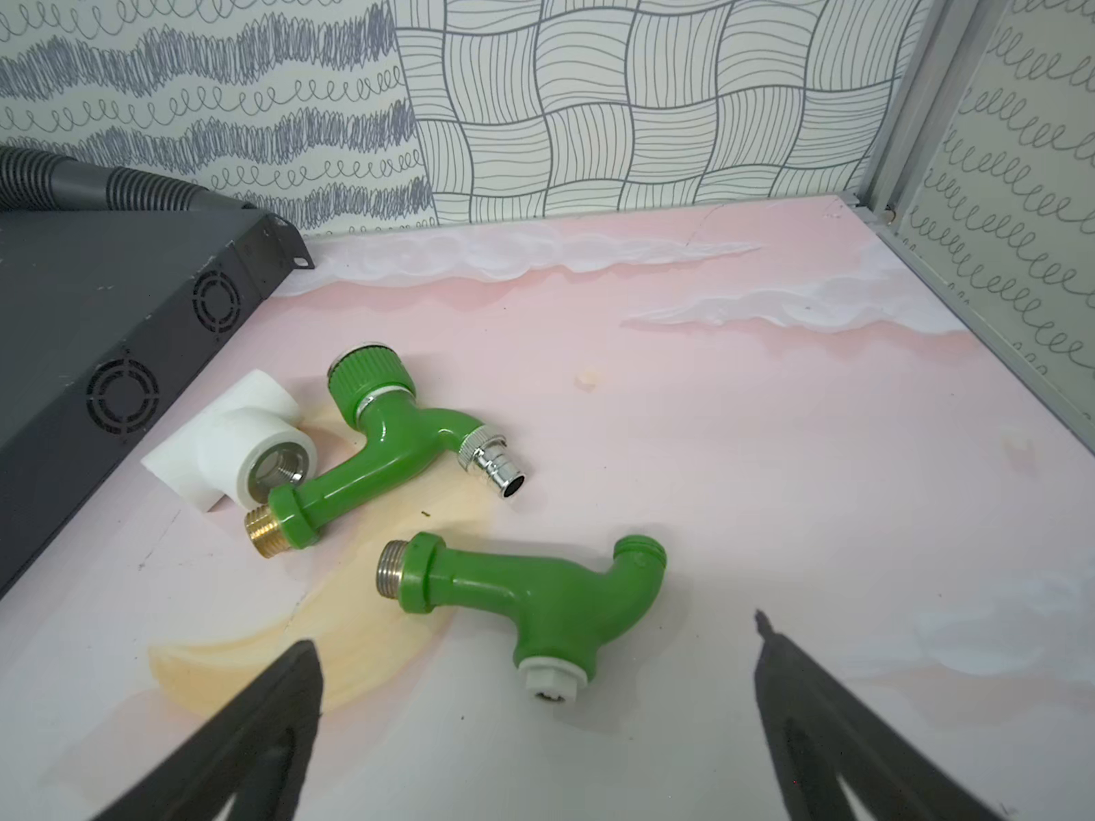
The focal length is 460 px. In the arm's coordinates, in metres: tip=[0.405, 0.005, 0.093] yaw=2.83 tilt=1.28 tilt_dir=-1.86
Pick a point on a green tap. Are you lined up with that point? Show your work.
Green tap: at (570, 605)
Spot straight below the gripper: (553, 758)
Gap right in the image ≈ 0.007 m
Gap up in the image ≈ 0.036 m
Image right, in the arm's axes = (cos(yaw), sin(yaw)) = (cos(2.83), sin(2.83)) = (-0.952, 0.307)
Image up, in the arm's axes = (-sin(yaw), cos(yaw)) = (-0.307, -0.952)
Move = gap right · image right + gap up · image up = 0.007 · (-0.952, 0.307) + 0.036 · (-0.307, -0.952) = (-0.018, -0.032) m
New position = tip + move = (0.405, 0.005) + (-0.018, -0.032) = (0.387, -0.027) m
Distance to move = √((-0.018)² + (-0.032)²) = 0.037 m
Lined up (within 0.02 m)? 0.037 ≥ 0.02, so no
